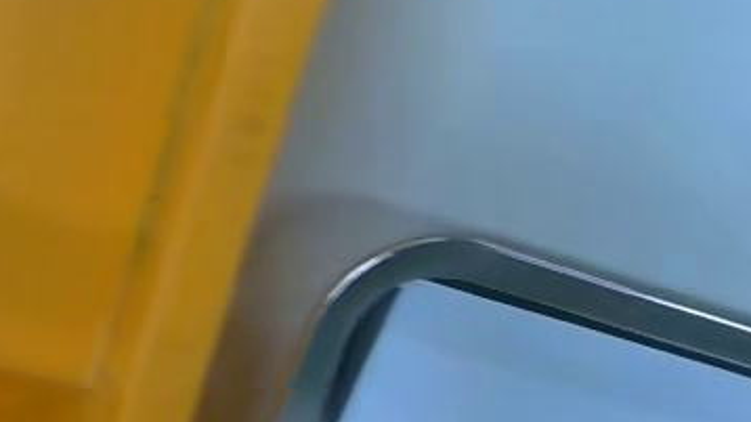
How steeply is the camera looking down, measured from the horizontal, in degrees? 70°.
